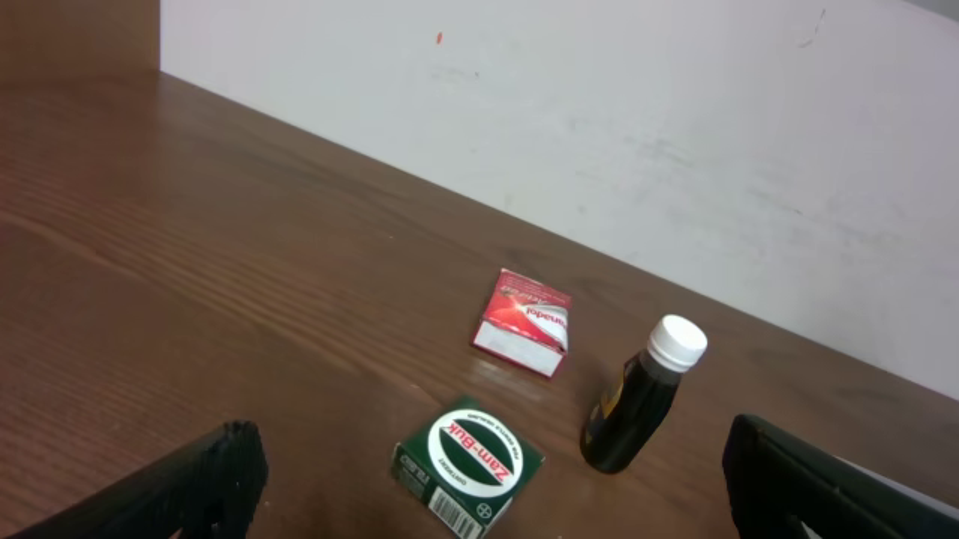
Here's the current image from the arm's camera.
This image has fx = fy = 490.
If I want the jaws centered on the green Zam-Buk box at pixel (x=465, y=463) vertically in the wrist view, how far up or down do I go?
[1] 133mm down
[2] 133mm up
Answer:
[1]
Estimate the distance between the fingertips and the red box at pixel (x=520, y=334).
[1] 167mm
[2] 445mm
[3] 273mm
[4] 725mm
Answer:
[3]
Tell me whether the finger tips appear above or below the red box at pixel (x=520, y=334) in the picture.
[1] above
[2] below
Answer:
[2]
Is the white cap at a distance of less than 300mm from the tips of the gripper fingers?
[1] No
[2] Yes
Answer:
[2]
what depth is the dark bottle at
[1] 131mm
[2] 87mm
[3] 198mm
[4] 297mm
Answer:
[4]
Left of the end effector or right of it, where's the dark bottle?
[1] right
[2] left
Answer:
[1]
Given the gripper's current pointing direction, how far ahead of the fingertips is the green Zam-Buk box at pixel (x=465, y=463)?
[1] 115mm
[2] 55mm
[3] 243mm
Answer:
[1]
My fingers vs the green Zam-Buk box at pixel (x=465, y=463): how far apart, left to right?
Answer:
10mm left
